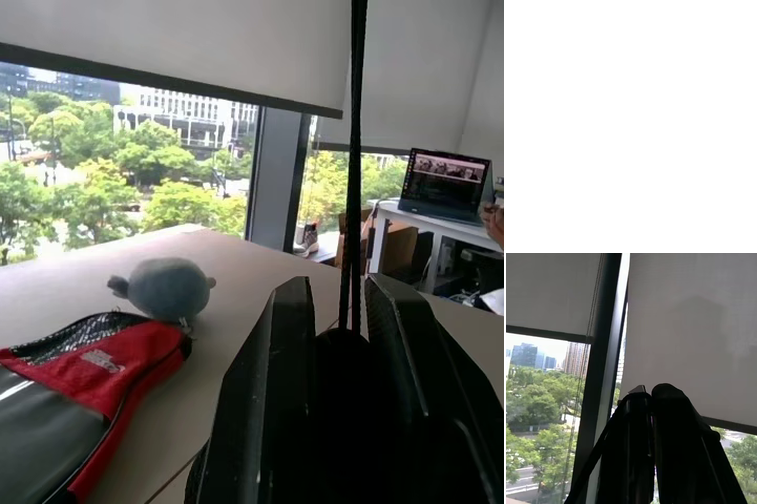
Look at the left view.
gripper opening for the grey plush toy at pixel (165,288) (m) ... 0.08
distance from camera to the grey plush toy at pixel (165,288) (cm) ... 40
